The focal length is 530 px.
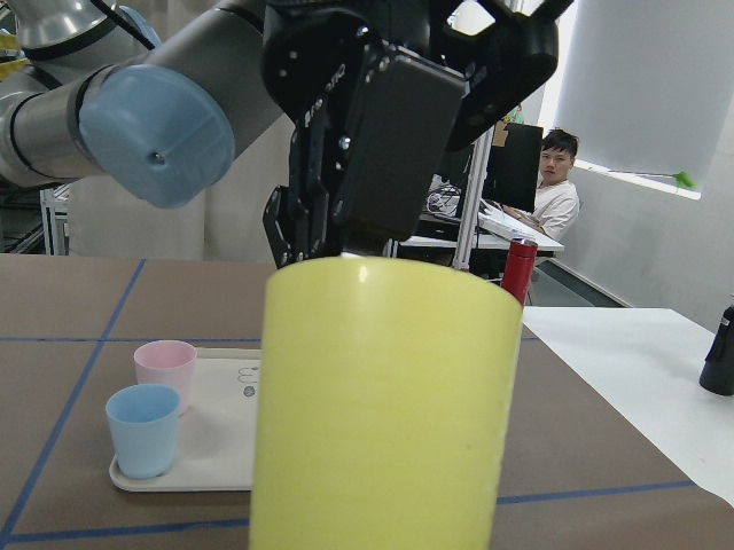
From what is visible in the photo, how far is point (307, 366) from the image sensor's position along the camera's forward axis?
15.5 centimetres

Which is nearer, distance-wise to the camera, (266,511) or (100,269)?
(266,511)

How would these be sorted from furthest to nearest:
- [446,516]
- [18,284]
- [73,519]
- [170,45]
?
[18,284]
[73,519]
[170,45]
[446,516]

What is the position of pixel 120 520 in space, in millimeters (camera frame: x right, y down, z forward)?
(-251, 252, 537)

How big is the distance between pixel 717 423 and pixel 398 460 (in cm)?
113.8

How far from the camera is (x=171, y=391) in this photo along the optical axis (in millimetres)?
622

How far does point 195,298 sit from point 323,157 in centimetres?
91.2

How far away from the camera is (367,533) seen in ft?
0.48

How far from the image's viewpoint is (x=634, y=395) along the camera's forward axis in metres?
1.10

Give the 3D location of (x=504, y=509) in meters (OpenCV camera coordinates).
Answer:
(0.156, 0.273, 0.611)

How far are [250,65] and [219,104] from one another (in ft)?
0.09

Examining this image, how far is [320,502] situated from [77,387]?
71.4 centimetres

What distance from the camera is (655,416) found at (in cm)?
103.1

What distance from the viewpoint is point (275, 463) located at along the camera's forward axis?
0.527 feet

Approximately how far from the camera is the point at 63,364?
791 millimetres

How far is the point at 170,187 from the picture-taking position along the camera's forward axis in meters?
0.31

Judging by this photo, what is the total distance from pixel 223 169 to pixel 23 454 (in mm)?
504

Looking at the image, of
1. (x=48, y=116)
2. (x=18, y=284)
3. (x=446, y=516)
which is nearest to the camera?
(x=446, y=516)

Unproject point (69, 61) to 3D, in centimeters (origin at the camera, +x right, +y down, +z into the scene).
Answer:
(-24.5, -17.4, 43.3)

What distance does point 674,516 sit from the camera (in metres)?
0.63

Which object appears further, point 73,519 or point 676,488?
point 676,488

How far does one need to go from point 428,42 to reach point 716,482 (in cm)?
95.5

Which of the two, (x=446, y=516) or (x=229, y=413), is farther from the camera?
(x=229, y=413)
